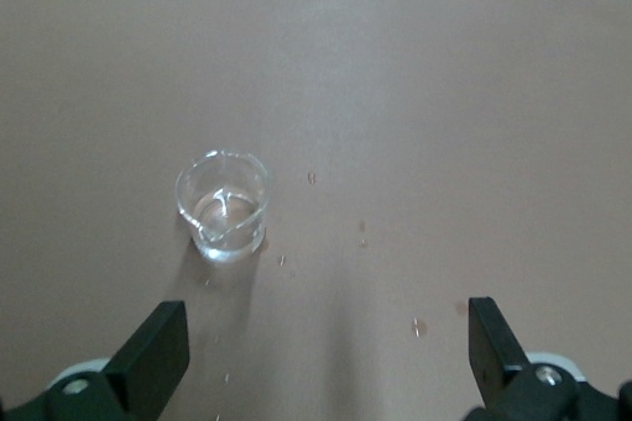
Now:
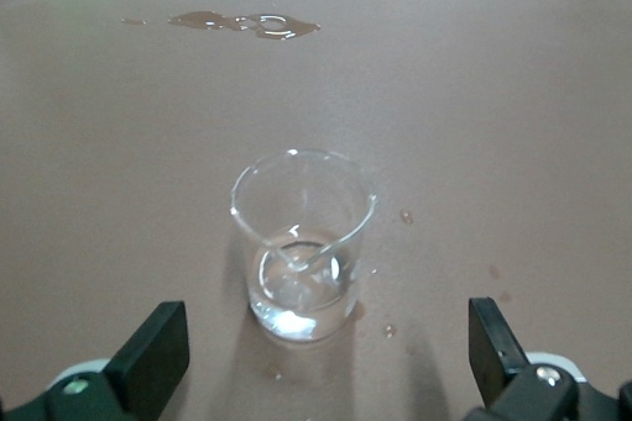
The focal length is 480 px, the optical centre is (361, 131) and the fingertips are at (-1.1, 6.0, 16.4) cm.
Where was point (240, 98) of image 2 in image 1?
[203, 54]
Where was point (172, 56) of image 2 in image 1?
[145, 0]
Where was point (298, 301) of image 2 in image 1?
[224, 241]
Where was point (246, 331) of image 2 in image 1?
[189, 254]
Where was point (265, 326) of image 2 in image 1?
[201, 253]
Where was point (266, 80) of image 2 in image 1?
[226, 37]
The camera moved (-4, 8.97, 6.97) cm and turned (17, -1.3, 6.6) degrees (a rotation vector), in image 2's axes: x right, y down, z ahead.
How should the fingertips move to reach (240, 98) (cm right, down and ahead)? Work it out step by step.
In image 1: (203, 54)
Lens distortion: small
With the camera's turn undone = (203, 54) rotated by (-17, 1.3, -6.6) degrees = (215, 215)
Parallax in y = 215 - 98 = 117 px
Pixels from centre = 215 - 131 = 84 px
Depth = (focal length * move down - pixels from centre * move ahead) / parallax = (480 * 8.97 - 84 * 6.97) / 117 = (4305.6 - 585.48) / 117 = 3720.12 / 117 = 31.8 cm
Right of the camera = (x - centre x) * depth / focal length = (240 - 361) * 31.8 / 480 = -8.0 cm
Down from the camera = (y - centre y) * depth / focal length = (98 - 131) * 31.8 / 480 = -2.2 cm
Offset = (right, down, depth) - fingertips = (-8.0, -2.2, 31.8) - (-1.1, 6.0, 16.4) = (-6.9, -8.2, 15.4) cm
Between the fingers? no
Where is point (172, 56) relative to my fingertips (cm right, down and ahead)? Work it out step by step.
In image 1: (145, 0)
Lens distortion: small
With the camera's turn undone = (145, 0) rotated by (-17, 1.3, -6.6) degrees = (159, 170)
Parallax in y = 170 - 56 = 114 px
Pixels from centre = 170 - 131 = 39 px
Depth = (focal length * move down - pixels from centre * move ahead) / parallax = (480 * 8.97 - 39 * 6.97) / 114 = (4305.6 - 271.83) / 114 = 4033.77 / 114 = 35.4 cm
Right of the camera = (x - centre x) * depth / focal length = (172 - 361) * 35.4 / 480 = -13.9 cm
Down from the camera = (y - centre y) * depth / focal length = (56 - 131) * 35.4 / 480 = -5.5 cm
Offset = (right, down, depth) - fingertips = (-13.9, -5.5, 35.4) - (-1.1, 6.0, 16.4) = (-12.8, -11.5, 19.0) cm
Between the fingers? no
